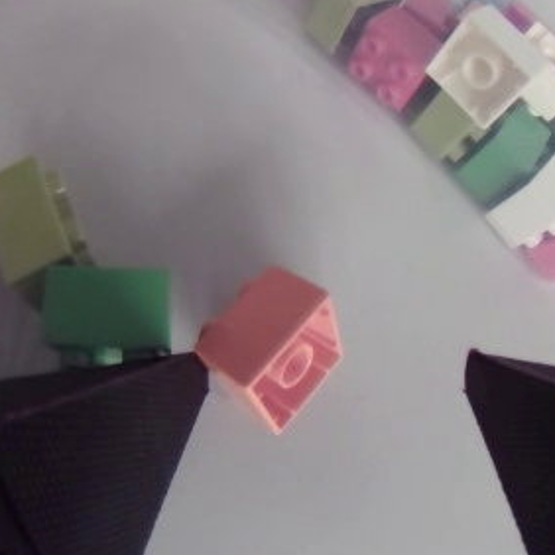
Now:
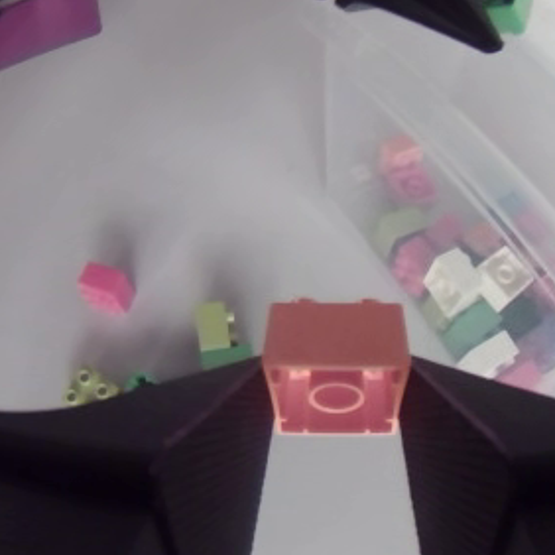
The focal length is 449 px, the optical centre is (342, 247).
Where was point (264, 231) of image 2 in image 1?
[111, 30]
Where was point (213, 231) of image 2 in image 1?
[21, 47]
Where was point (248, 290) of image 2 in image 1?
[89, 130]
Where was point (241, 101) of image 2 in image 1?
out of view
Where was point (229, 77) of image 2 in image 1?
out of view
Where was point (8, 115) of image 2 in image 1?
out of view
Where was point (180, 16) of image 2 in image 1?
out of view
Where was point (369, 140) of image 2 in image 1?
out of view
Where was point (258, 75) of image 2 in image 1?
out of view
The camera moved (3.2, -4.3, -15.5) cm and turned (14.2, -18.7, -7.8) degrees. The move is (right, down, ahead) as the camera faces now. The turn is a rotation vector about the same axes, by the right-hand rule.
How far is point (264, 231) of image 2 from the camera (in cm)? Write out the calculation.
In image 1: (111, 30)
Lens distortion: too large to triangulate
Depth ≈ 34.8 cm
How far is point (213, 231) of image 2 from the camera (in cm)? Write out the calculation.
In image 1: (21, 47)
Lens distortion: too large to triangulate
Depth ≈ 34.1 cm
